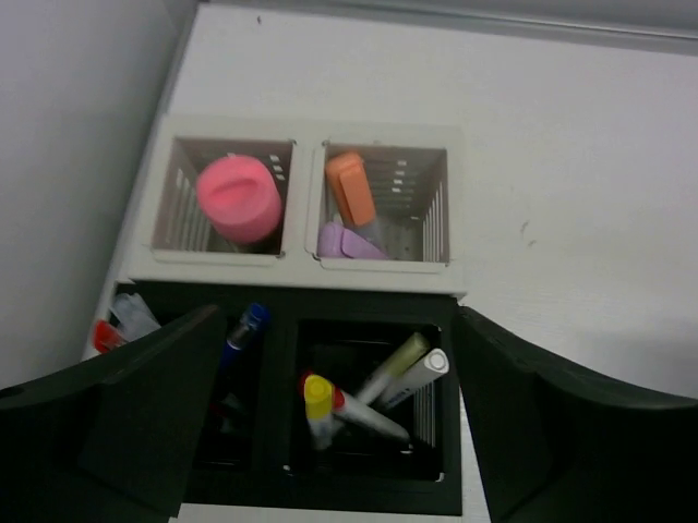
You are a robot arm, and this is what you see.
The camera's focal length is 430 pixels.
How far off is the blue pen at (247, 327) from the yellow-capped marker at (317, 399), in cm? About 5.1 cm.
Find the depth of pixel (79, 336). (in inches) Its depth is about 17.7 in.
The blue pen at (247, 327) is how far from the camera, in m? It's about 0.217 m away.
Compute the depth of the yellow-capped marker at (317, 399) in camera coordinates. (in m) That's 0.200 m.
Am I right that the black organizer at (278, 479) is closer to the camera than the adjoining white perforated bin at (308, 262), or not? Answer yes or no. yes
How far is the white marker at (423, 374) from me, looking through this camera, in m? The camera is 0.213 m from the white marker at (423, 374).
